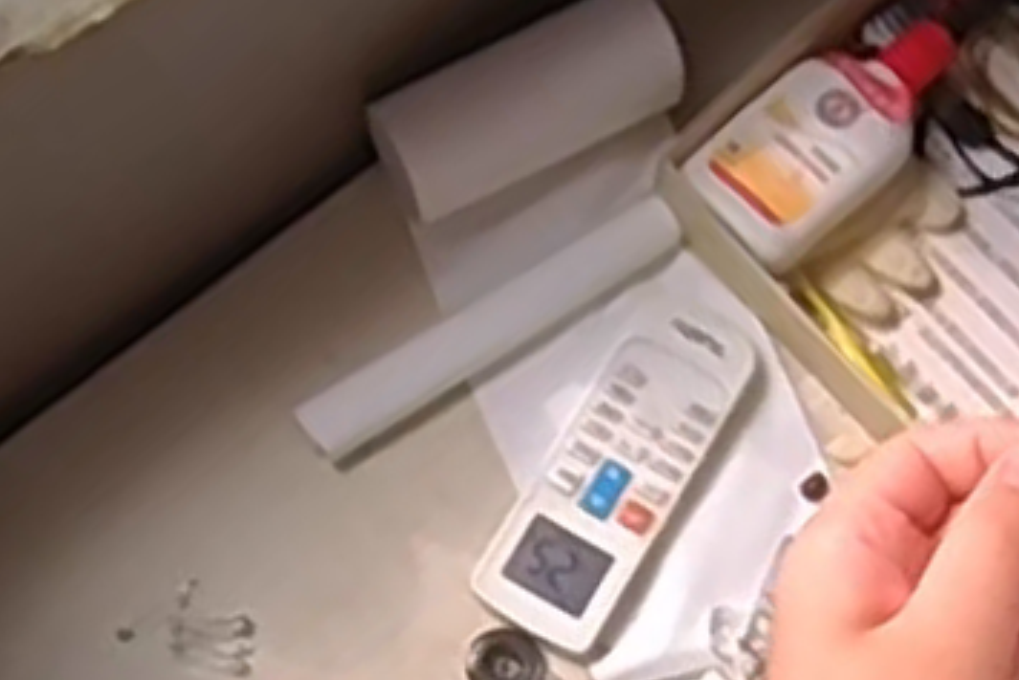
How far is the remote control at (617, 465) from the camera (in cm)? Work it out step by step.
Edge pixels: (716, 318), (527, 633)
Actual span across the line of sight ≈ 14.8 cm
Apparent span = √((716 - 527)² + (633 - 318)²) = 367 px
Focal length ≈ 1790 px
Distance = focal length · actual span / apparent span = 1790 · 14.8 / 367 = 72.2 cm
